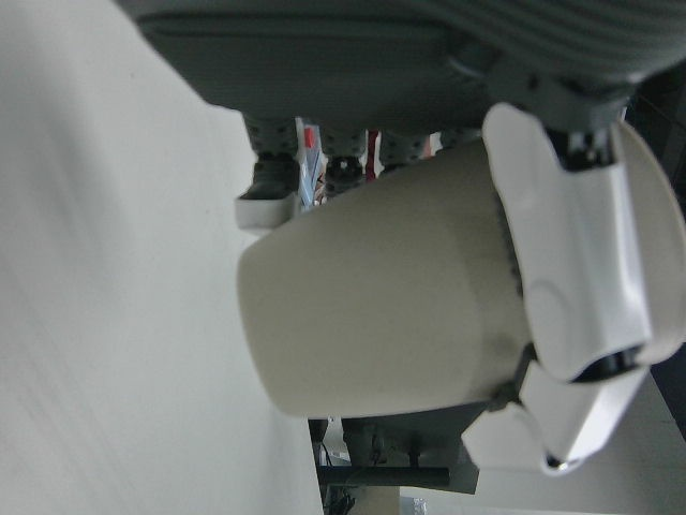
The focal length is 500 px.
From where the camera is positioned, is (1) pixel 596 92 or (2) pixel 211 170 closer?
(1) pixel 596 92

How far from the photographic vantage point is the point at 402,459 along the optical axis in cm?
115.8

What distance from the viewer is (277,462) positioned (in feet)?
2.107

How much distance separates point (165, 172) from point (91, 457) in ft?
0.606

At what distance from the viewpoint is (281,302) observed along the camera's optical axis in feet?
0.395

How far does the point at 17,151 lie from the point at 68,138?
0.115ft

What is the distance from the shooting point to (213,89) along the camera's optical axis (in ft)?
0.313

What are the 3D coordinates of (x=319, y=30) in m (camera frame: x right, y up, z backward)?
(-0.004, 0.034, -0.075)

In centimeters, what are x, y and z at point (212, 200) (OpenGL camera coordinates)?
(-11.3, 4.8, -42.6)

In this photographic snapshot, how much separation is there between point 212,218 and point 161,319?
0.114 metres

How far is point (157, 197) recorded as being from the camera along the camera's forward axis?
1.094 ft

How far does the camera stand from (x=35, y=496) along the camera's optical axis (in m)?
0.228

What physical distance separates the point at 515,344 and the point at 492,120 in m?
0.050

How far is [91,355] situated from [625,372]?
0.864 ft

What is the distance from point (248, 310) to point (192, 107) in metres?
0.307

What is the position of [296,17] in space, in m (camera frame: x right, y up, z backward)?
(-0.007, 0.036, -0.074)

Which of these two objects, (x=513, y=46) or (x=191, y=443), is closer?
(x=513, y=46)

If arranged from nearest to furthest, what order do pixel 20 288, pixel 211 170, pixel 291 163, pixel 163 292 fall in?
pixel 291 163 < pixel 20 288 < pixel 163 292 < pixel 211 170

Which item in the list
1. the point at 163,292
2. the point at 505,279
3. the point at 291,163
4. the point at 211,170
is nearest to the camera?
the point at 505,279

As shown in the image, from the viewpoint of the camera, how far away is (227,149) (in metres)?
0.462

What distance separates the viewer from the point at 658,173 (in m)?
0.100

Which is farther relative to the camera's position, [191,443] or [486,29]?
[191,443]

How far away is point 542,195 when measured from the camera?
77 millimetres
